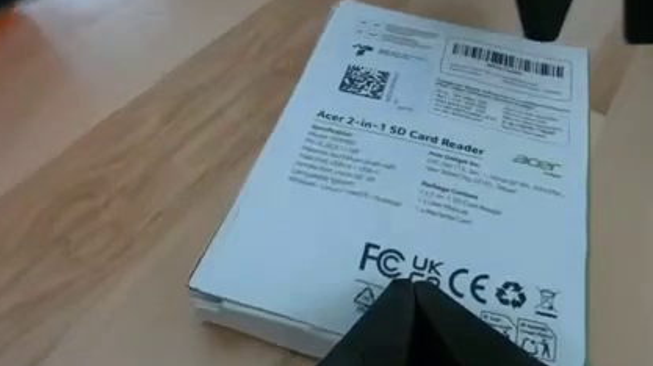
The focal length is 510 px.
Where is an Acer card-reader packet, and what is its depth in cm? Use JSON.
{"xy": [415, 183], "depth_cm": 13.6}
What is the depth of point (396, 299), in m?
0.095
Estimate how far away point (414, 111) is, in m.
0.151
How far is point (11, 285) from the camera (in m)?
0.121
